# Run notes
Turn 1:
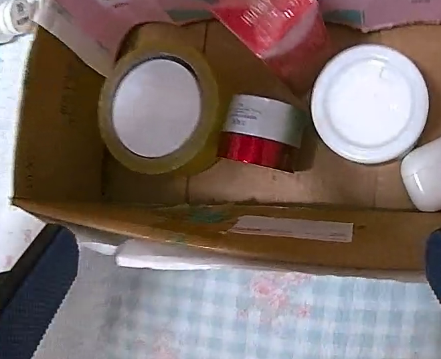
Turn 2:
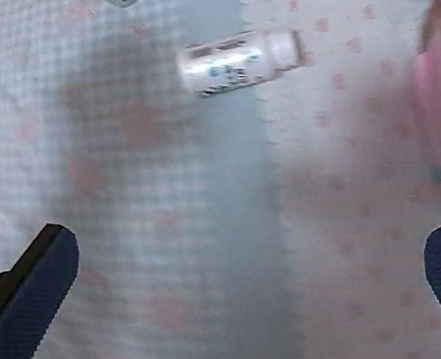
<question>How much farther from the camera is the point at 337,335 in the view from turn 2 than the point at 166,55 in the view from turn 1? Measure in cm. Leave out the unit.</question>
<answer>6.9</answer>
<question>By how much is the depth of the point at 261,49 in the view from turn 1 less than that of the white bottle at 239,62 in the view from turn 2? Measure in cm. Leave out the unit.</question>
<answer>15.0</answer>
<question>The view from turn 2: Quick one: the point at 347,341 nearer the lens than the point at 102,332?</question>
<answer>yep</answer>
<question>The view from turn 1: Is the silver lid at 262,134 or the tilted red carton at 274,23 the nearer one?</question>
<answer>tilted red carton</answer>
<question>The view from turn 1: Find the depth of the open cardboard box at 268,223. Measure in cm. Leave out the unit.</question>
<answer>22.3</answer>
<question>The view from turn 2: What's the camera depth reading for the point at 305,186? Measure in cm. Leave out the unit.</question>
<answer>35.4</answer>
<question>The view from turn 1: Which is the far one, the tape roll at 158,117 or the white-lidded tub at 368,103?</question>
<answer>tape roll</answer>
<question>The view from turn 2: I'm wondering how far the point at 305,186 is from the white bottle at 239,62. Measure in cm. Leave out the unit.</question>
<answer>12.2</answer>
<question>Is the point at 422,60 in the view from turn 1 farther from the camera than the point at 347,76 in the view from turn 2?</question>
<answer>nope</answer>
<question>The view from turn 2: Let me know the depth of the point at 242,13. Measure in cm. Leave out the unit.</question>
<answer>38.0</answer>
